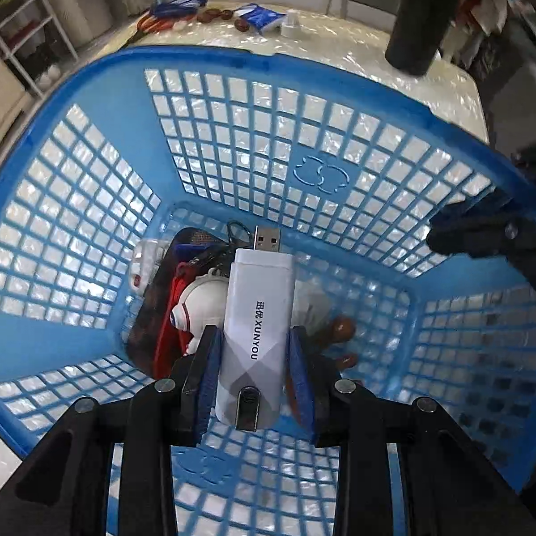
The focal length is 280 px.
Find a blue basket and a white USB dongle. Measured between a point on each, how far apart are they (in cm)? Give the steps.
Blue basket: pixel (320, 151), depth ~ 11.8 cm
White USB dongle: pixel (260, 291), depth ~ 12.1 cm
Offset across the image ~ 7.0 cm
Depth offset = 12.1 - 11.8 = 0.3 cm
Straight-line distance = sqrt(offset across the image**2 + depth offset**2) = sqrt(7.0**2 + 0.3**2) = 7.0 cm
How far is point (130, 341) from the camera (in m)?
0.167
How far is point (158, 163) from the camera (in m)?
0.169
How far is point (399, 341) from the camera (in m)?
0.185
